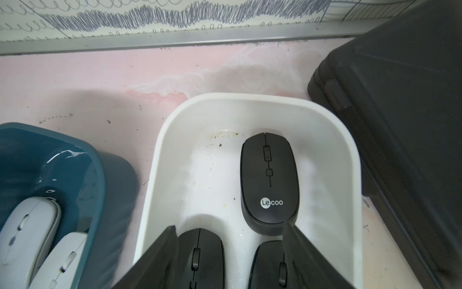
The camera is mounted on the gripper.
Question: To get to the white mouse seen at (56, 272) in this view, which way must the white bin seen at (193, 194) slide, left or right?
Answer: Left

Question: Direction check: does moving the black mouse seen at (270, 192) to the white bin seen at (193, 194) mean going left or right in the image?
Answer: Left

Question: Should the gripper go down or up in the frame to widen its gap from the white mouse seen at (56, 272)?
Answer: Up

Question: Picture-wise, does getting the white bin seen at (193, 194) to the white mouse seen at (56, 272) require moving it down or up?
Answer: Down

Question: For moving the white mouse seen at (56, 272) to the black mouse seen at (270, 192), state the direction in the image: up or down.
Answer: Up

